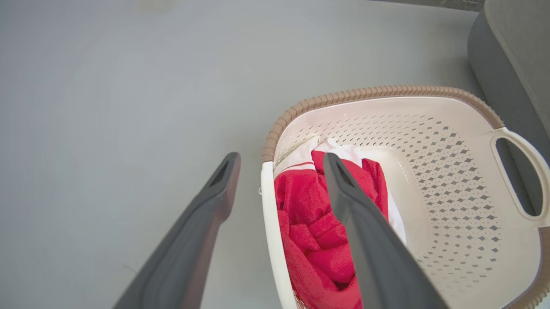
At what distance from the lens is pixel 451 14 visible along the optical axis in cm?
41.9

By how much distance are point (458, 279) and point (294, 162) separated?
0.216m

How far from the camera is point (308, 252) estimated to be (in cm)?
19.4

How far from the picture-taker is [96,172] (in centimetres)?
27.0

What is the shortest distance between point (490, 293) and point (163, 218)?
1.162 ft

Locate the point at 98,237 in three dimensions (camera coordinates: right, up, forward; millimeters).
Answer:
(-216, -112, 248)

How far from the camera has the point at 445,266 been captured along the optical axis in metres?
0.236

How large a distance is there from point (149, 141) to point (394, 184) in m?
0.356

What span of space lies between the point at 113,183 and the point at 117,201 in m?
0.024

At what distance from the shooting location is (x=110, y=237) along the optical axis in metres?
0.250

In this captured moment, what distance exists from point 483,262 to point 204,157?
347mm

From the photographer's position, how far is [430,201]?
280 mm

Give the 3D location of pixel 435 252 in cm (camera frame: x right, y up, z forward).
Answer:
(20.6, -13.4, 25.8)

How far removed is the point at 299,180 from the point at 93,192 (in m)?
0.265

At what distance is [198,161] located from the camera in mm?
290

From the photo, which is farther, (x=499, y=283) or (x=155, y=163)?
(x=155, y=163)

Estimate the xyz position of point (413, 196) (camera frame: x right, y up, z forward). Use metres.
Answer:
(0.200, -0.071, 0.296)

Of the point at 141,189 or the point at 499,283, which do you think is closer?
the point at 499,283

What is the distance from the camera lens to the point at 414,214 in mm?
290

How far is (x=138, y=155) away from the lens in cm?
28.4
